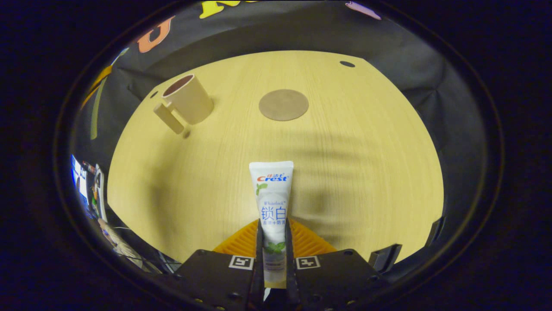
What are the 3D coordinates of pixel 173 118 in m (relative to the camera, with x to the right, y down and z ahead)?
(-0.183, -0.104, 0.195)

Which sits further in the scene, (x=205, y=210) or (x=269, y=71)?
(x=269, y=71)

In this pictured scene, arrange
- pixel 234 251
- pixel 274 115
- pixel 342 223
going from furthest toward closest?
1. pixel 274 115
2. pixel 342 223
3. pixel 234 251

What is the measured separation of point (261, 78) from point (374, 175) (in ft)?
1.142

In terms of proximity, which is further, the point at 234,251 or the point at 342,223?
the point at 342,223

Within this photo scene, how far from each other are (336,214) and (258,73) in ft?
1.351

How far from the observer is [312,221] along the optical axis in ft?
0.576

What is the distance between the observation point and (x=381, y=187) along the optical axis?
0.576ft

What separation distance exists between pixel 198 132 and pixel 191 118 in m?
0.039

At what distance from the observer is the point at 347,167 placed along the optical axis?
7.65 inches

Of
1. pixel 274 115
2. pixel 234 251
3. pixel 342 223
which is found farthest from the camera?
pixel 274 115

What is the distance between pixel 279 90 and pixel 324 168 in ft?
0.710

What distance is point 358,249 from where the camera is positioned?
0.150 meters

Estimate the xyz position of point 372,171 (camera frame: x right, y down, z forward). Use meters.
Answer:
(0.156, 0.004, 0.186)

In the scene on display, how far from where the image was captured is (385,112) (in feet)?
0.727

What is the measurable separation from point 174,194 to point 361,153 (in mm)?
340

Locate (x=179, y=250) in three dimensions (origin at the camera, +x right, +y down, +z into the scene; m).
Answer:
(-0.178, 0.174, 0.178)

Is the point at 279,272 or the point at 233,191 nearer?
the point at 279,272

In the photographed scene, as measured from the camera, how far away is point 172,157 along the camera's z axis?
0.806 feet

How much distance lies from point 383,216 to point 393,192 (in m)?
0.049

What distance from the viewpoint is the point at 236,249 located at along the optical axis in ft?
0.288

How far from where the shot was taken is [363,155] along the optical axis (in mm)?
197

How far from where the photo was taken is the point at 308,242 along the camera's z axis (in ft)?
0.320
